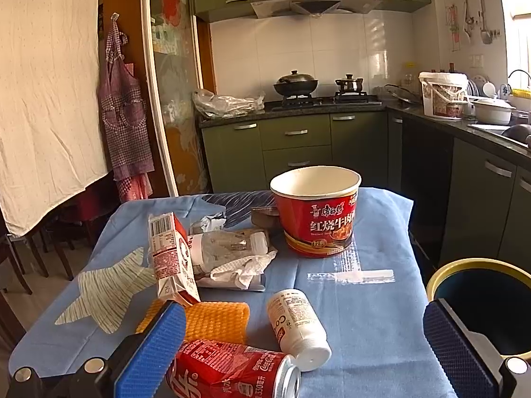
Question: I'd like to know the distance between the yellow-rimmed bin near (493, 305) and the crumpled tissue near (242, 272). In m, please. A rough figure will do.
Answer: 0.44 metres.

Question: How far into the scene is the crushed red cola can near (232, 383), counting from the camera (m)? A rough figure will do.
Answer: 0.19 metres.

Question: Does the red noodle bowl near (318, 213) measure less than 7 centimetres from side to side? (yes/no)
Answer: No.

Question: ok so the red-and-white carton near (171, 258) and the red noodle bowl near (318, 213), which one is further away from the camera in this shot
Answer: The red noodle bowl.

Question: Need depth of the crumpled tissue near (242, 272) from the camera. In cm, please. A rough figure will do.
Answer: 35 centimetres.

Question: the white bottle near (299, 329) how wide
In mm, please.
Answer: 44 millimetres.

